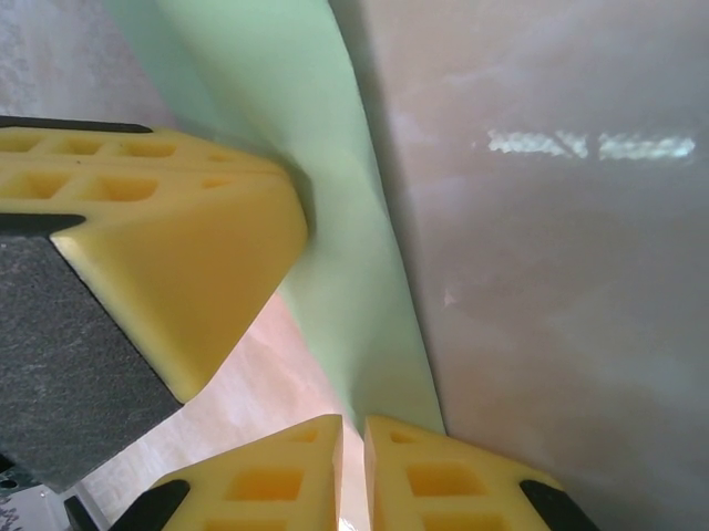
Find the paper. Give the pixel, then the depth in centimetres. (334, 133), 7.6 cm
